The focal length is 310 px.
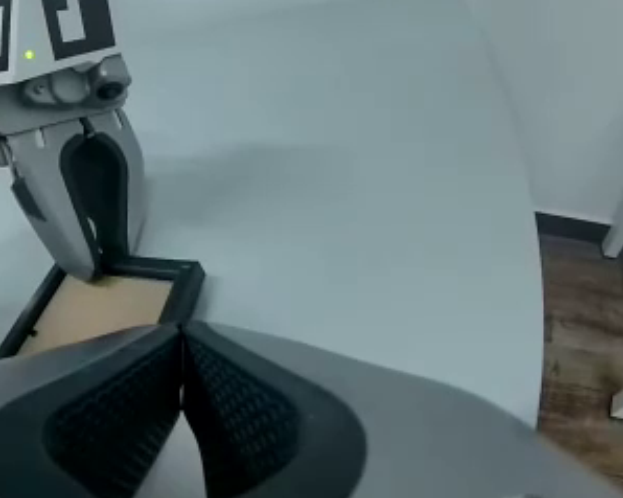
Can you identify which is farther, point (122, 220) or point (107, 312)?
point (122, 220)

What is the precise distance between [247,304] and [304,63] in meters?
0.373

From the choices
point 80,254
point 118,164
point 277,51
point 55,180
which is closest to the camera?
point 55,180

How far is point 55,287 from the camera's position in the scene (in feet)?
0.591

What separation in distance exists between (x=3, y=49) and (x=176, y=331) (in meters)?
0.154

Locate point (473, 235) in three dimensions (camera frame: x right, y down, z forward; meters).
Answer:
(0.095, -0.005, 0.193)

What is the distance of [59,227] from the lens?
147 millimetres

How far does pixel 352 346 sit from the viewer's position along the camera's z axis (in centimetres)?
16.0

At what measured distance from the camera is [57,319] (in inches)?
6.64

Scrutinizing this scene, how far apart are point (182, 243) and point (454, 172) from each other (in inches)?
7.81

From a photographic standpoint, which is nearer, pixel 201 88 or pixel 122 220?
pixel 122 220

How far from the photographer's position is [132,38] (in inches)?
39.73

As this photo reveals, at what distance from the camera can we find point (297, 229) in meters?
0.212

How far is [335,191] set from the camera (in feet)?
0.759

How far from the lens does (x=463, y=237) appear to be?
19.3cm

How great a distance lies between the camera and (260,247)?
205 millimetres

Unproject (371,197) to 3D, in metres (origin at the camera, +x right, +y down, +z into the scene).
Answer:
(0.041, -0.034, 0.223)

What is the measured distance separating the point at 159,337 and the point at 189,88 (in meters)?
0.445

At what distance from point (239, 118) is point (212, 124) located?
0.108ft

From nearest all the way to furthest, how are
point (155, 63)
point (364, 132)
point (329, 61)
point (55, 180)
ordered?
1. point (55, 180)
2. point (364, 132)
3. point (329, 61)
4. point (155, 63)

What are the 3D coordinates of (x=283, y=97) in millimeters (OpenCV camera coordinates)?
(-25, -175, 345)

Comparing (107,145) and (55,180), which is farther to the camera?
(107,145)

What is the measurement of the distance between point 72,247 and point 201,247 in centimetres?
8.6
